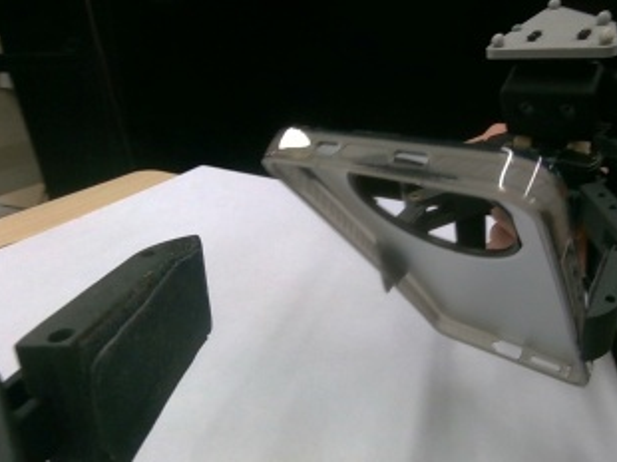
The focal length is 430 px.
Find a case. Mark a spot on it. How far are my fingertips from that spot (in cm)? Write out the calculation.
Where the fingertips would meet: at (407, 251), depth ≈ 11.4 cm
Case: at (466, 283), depth ≈ 17.1 cm
Forward = object depth - fingertip depth = 17.1 - 11.4 = 5.7 cm
Right of the fingertips ≈ 2.8 cm
Down from the fingertips ≈ 1.7 cm
Total distance = √(forward² + right² + down²) = √(5.7² + 2.8² + 1.7²) = 6.6 cm
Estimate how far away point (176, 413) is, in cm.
23.4
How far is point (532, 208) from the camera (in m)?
0.08
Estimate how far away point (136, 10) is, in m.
1.30
